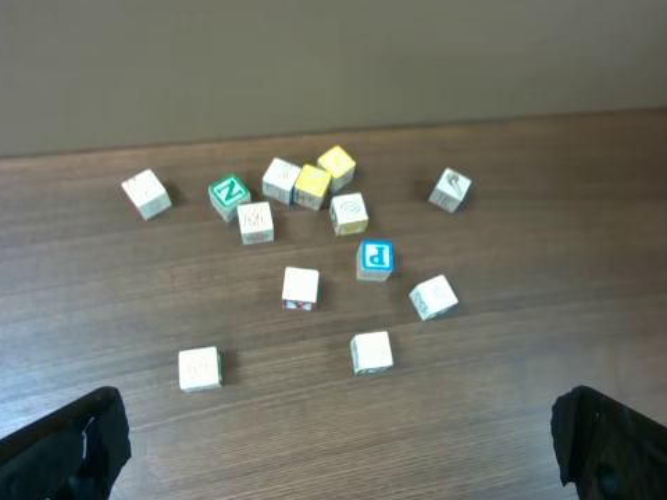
<question>Does the pale numbered cube at (432, 296) lie more than 18 cm away from the gripper's fingertips in a direct line?</question>
<answer>yes</answer>
<question>Along the image's horizontal axis, which side of the whitish cube at (370, 345) do the jaws fall on?</question>
<answer>left</answer>
<question>If we drive the gripper forward 33 cm, do the fingertips stop short of the point where they'd be even with the whitish cube at (370, 345)?</question>
<answer>no</answer>
